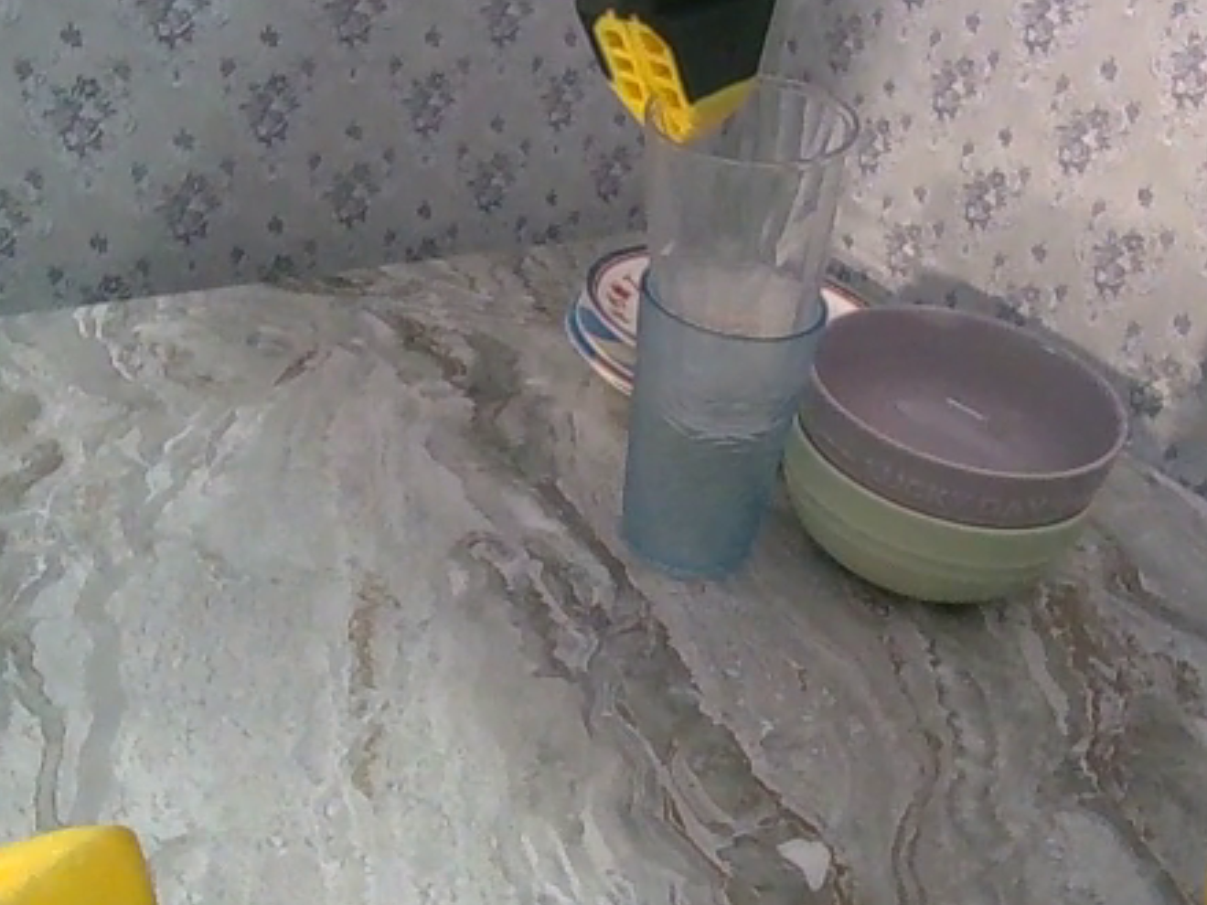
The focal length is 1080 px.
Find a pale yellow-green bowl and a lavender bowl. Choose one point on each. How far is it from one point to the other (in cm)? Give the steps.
Pale yellow-green bowl: pixel (928, 541), depth ≈ 47.9 cm
Lavender bowl: pixel (964, 415), depth ≈ 57.4 cm
Difference across the image ≈ 7.4 cm
Depth difference = 57.4 − 47.9 = 9.5 cm
Distance = √(difference across the image² + depth difference²) = √(7.4² + 9.5²) = 12.0 cm
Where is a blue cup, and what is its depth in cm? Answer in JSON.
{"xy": [703, 442], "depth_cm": 47.5}
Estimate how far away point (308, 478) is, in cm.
54.1
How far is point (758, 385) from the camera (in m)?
0.457
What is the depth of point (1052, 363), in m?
0.553
